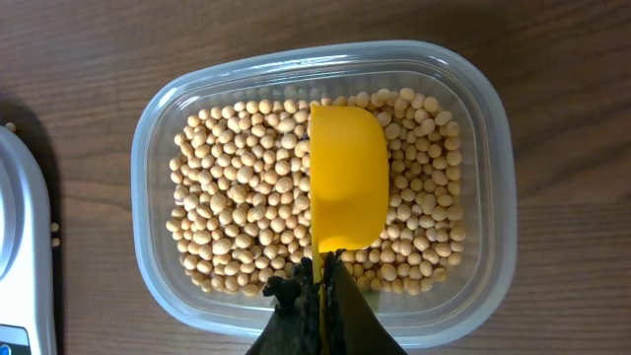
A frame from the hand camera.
- I'm trying to figure out if the surface at column 112, row 150 or the surface at column 367, row 157 is closer to the camera. Which?
(1) the surface at column 112, row 150
(2) the surface at column 367, row 157
- 2
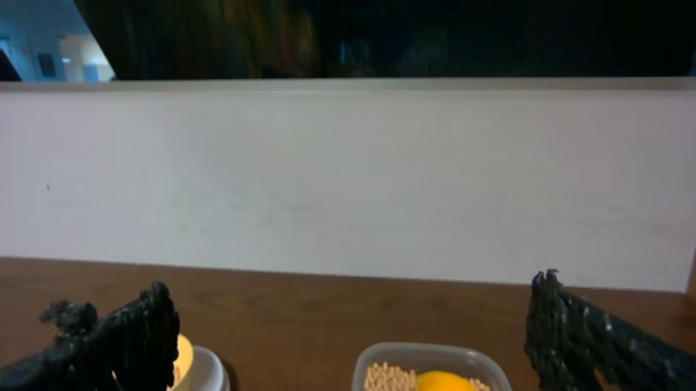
- I'm trying to figure out if the surface at column 216, row 341 or the surface at column 159, row 223 is closer to the camera. Which?
(1) the surface at column 216, row 341
(2) the surface at column 159, row 223
- 1
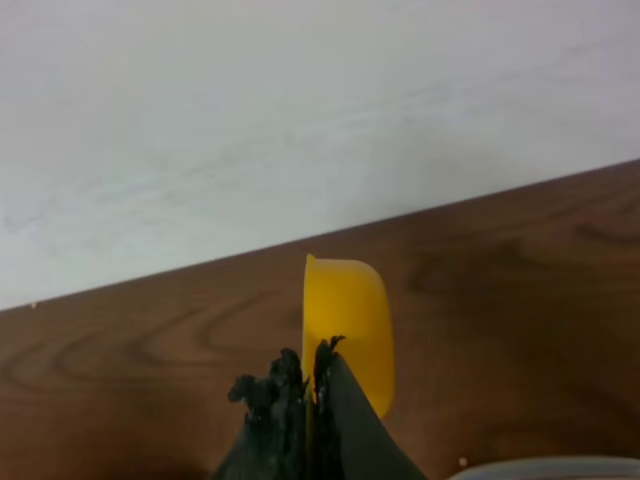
- I'm trying to figure out if the surface at column 88, row 215 or the surface at column 516, row 96 is closer to the camera. Which?
(1) the surface at column 516, row 96
(2) the surface at column 88, row 215
- 1
